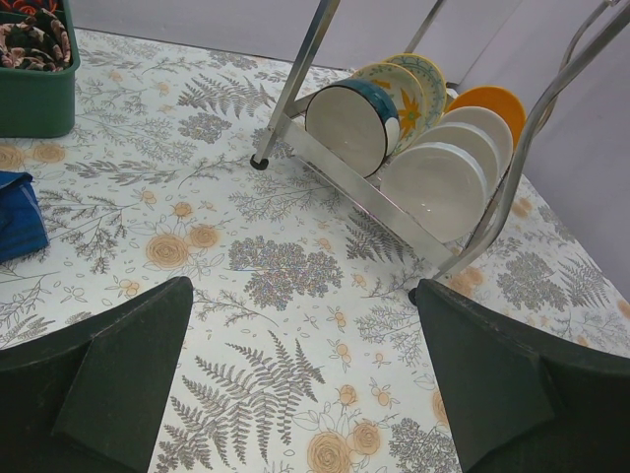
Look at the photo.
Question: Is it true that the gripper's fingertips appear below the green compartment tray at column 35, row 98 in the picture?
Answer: Yep

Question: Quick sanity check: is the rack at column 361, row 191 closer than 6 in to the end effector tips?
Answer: Nope

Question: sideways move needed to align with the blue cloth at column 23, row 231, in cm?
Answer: 23.4 cm to the left

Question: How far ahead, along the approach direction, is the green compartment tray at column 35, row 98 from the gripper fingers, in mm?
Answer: 242 mm

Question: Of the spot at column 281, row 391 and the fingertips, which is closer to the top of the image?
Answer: The fingertips

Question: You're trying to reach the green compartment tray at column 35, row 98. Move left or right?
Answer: Left

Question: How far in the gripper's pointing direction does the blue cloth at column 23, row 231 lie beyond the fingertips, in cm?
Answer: 12.4 cm

